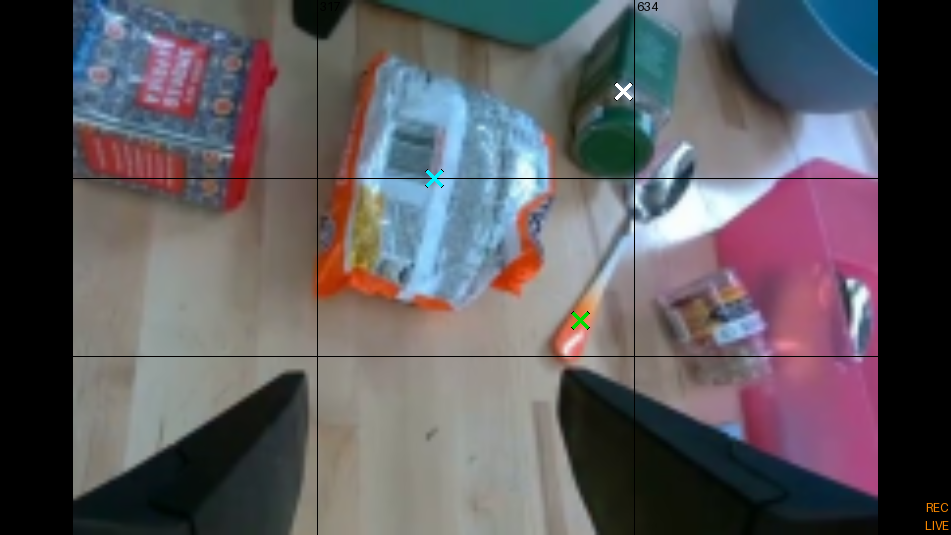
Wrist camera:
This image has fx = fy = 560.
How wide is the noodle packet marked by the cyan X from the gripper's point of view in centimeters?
10.3
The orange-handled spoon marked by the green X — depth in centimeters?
29.6
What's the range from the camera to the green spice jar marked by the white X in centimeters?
31.4
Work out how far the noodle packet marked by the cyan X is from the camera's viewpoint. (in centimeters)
25.4
